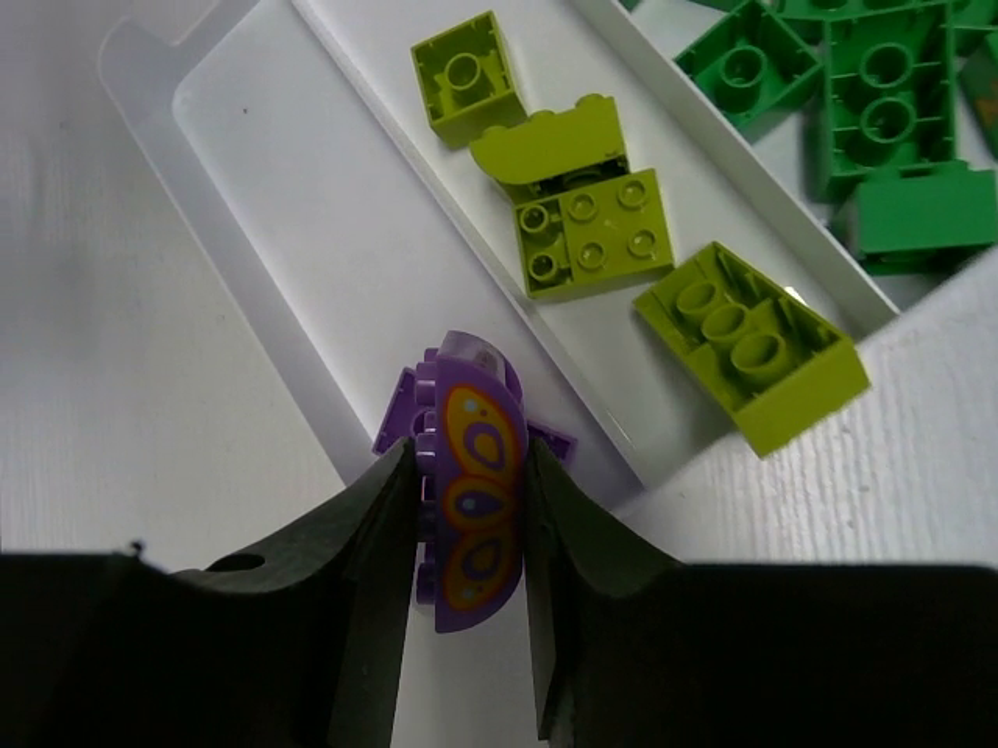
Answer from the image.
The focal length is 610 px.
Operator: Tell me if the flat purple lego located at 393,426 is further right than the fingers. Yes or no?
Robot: no
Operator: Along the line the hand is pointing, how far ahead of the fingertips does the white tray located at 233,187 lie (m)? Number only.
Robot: 0.148
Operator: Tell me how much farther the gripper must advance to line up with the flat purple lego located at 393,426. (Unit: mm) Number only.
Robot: 39
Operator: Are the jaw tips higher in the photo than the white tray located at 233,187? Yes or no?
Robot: no
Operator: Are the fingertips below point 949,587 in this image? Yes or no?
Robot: no
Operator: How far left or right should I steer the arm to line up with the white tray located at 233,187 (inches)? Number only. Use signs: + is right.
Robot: -4.3
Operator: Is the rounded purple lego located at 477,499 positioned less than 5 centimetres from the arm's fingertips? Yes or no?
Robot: yes
